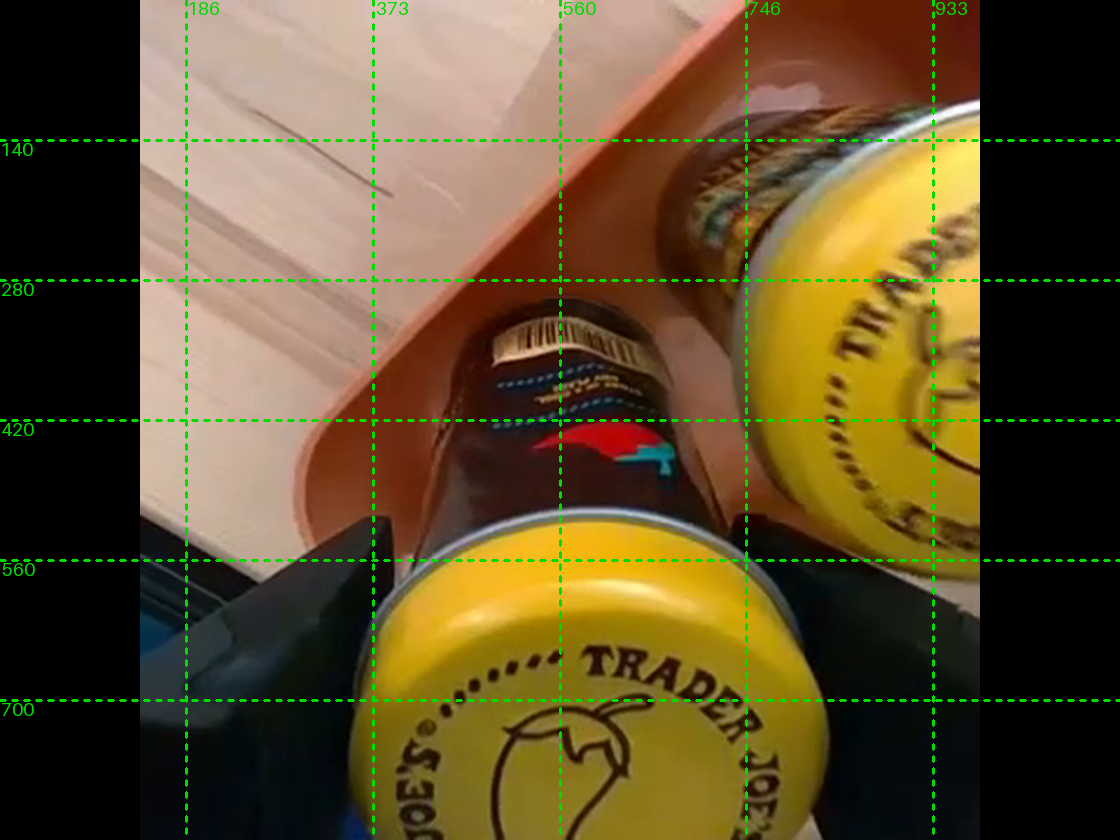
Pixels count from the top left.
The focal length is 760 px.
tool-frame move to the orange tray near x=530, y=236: 3 millimetres left, 34 millimetres up, 83 millimetres forward
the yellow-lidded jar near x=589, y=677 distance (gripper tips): 39 millimetres
